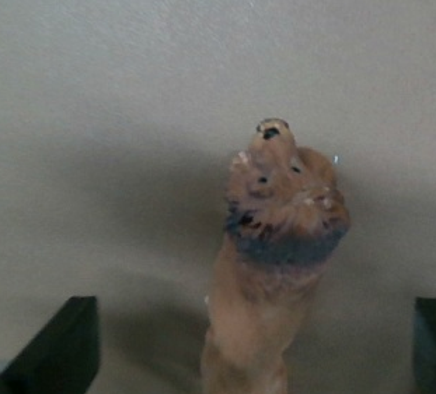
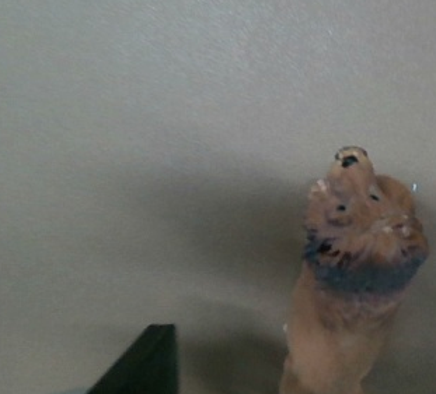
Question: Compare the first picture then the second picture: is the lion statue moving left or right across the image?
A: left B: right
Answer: B

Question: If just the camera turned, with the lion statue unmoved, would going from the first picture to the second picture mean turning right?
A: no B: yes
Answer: A

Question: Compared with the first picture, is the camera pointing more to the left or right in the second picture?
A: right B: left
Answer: B

